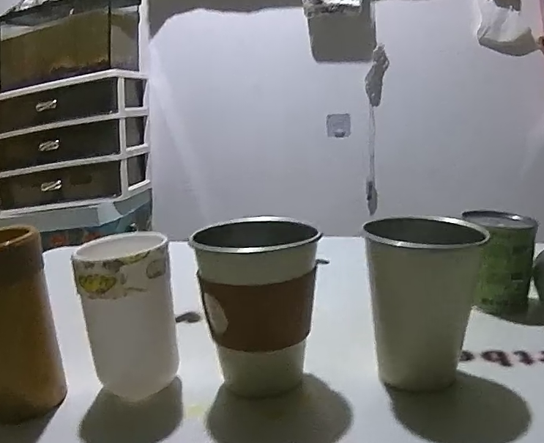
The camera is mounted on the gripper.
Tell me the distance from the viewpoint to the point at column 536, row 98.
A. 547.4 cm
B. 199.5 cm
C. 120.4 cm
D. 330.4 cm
C
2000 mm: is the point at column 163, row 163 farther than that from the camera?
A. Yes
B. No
B
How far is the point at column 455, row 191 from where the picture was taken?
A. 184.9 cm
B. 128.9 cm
B
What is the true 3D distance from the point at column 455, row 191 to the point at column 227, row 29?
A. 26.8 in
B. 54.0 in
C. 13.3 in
A
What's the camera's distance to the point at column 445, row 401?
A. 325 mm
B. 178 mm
A
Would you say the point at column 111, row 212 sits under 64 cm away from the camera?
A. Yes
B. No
B
